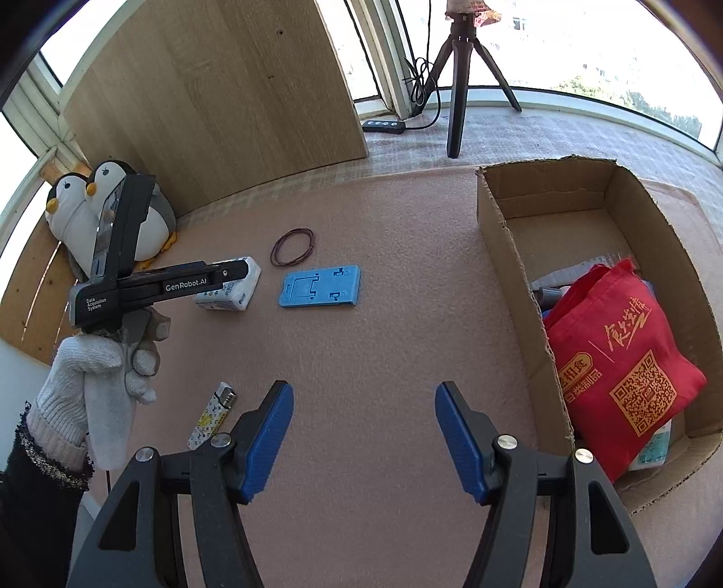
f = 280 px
Prompt: Which has the larger distance to the camera, point (359, 222) or point (352, 351)? Answer in a sentence.
Response: I think point (359, 222).

Prompt: Tell me how far it is between point (423, 195) and point (463, 188). A rough figure will do. Tell me briefly.
Response: About 4 cm apart.

Prompt: I'd like to know which is nearer the camera: point (164, 458) or point (463, 188). Answer in a sentence.
Response: It's point (164, 458).

Prompt: camera to point (241, 179) distance pls
A rough figure will do. Answer in a sentence.
Response: It's about 37 cm away.

Prompt: depth from camera for point (423, 195)
A rough figure will do. Answer in a sentence.
Response: Its depth is about 27 cm.

Prompt: What is the true 3D distance from point (241, 179) to point (352, 351)? A rough figure will do. Tell me briefly.
Response: Looks like 34 cm.

Prompt: How far is point (163, 375) from me, looking through this camera? A rough figure will do. Tell me briefly.
Response: Somewhere near 28 cm.

